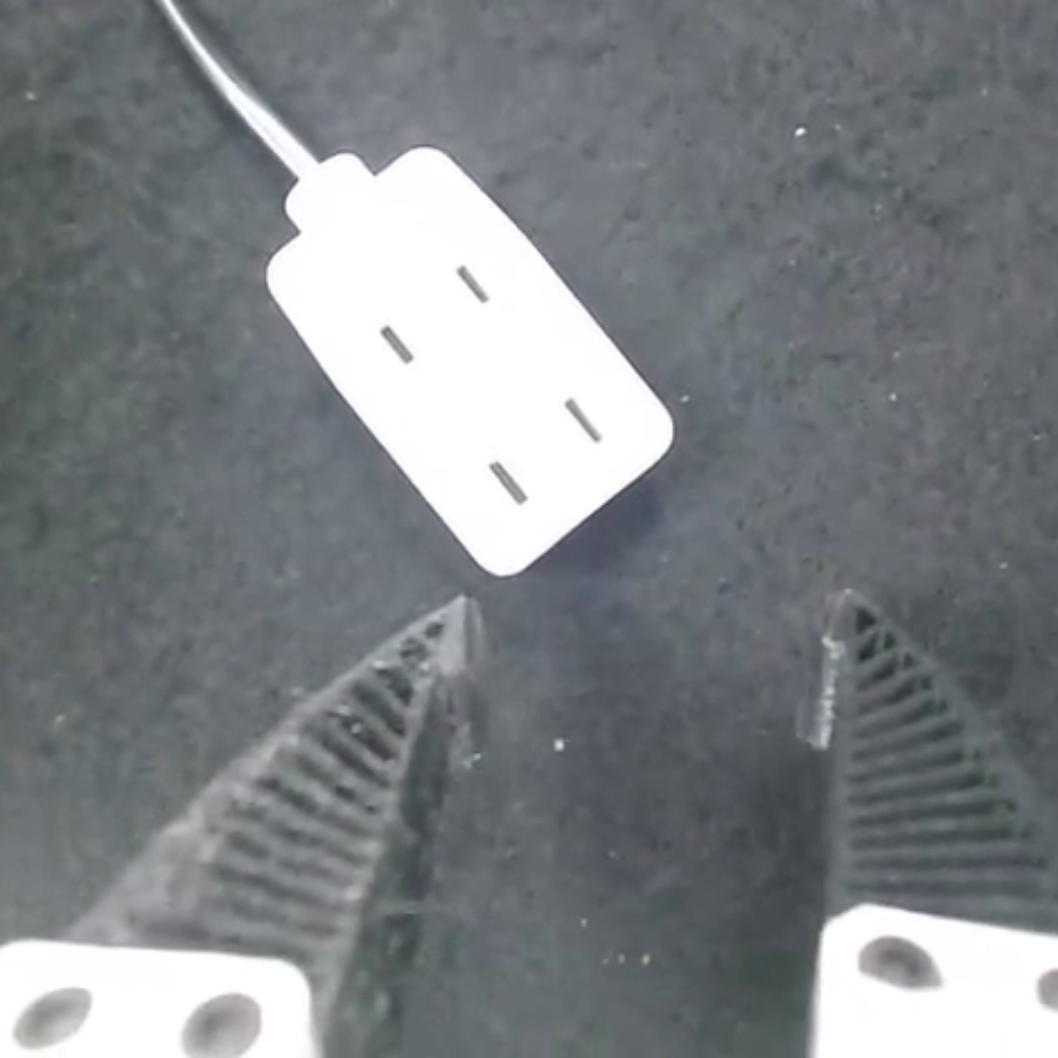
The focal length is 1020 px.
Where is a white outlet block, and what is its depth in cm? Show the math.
Location: (470, 359)
Edge pixels: (285, 312), (462, 169)
Size in pixels = sqrt((462 - 285)^2 + (312 - 169)^2) = 228 px
Actual size ≈ 2.8 cm
Depth = focal length * actual size / size in pixels = 1020 * 2.8 / 228 = 12.5 cm
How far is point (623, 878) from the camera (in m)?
0.146
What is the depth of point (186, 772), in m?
0.142
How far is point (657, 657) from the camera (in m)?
0.146
